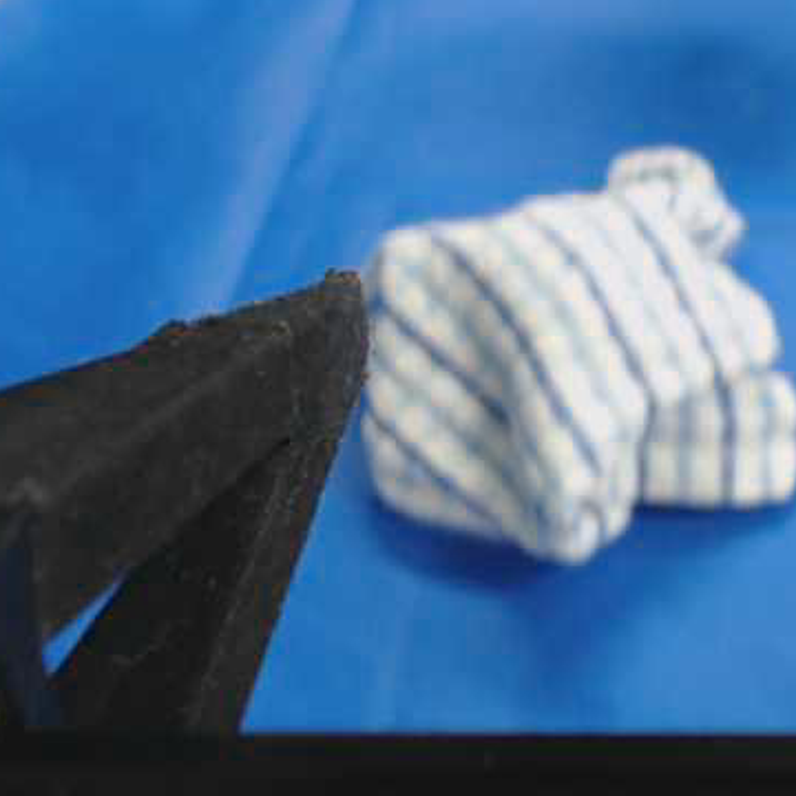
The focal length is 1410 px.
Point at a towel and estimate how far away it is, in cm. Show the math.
Position in the image: (571, 359)
Endpoints: (363, 437), (767, 307)
Size in pixels = sqrt((767 - 363)^2 + (437 - 307)^2) = 424 px
Physical size: about 13.8 cm
Depth = focal length * physical size / size in pixels = 1410 * 13.8 / 424 = 45.9 cm
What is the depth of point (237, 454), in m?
0.125
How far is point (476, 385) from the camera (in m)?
0.437
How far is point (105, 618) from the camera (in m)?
0.131
